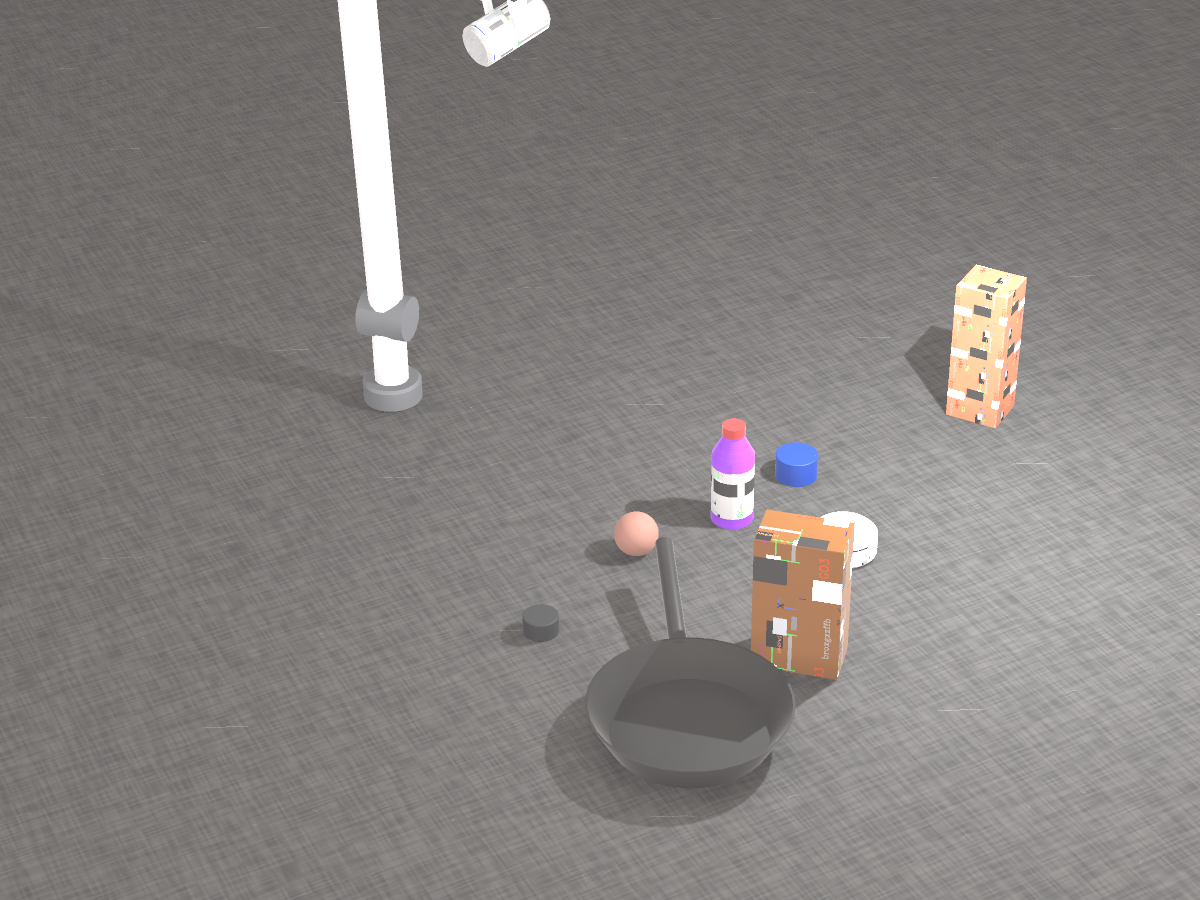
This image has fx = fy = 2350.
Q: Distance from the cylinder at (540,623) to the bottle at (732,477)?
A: 0.34 metres.
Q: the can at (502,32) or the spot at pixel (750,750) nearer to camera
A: The spot at pixel (750,750).
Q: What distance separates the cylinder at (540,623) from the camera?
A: 2.84 metres.
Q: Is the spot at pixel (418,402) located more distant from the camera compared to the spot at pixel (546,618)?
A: Yes.
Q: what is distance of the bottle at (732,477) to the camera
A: 3.00 metres.
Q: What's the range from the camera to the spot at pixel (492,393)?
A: 3.33 metres.
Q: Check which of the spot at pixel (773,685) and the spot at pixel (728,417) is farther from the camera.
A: The spot at pixel (728,417).
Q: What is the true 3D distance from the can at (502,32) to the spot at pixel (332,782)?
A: 1.29 metres.
